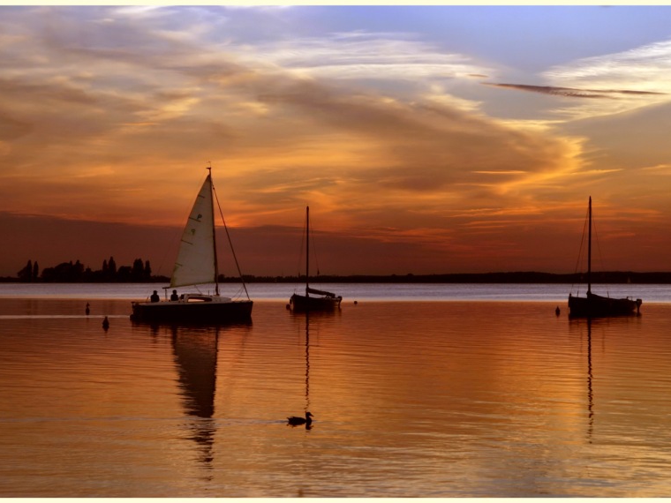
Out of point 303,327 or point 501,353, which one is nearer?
point 501,353

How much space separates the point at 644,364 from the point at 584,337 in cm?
1917

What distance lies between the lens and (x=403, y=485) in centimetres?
1963

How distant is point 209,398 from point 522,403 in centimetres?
1094

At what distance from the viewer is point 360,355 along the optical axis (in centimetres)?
4755

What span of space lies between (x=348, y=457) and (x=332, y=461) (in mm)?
565

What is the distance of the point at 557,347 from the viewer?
53.9 metres

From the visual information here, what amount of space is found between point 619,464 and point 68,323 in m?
62.5

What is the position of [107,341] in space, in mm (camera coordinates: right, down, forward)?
(-14650, 5755, 57288)

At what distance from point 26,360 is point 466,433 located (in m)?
26.4

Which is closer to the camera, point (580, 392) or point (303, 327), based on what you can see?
point (580, 392)

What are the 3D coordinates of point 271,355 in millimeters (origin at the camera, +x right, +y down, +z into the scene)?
(-3421, 5547, 47603)

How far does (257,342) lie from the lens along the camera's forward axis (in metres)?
56.0

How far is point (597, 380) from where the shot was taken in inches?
1455

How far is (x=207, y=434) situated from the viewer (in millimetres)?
24931

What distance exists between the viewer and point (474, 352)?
48.9 m

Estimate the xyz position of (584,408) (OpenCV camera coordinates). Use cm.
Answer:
(835, 527, 2980)

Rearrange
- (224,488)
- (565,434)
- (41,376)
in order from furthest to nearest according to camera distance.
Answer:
(41,376) > (565,434) > (224,488)

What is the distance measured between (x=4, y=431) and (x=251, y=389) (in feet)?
34.0

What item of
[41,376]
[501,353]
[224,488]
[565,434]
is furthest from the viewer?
[501,353]

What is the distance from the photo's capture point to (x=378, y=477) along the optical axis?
20.3 m

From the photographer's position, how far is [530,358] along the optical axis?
46142mm

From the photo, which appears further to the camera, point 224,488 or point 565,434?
point 565,434
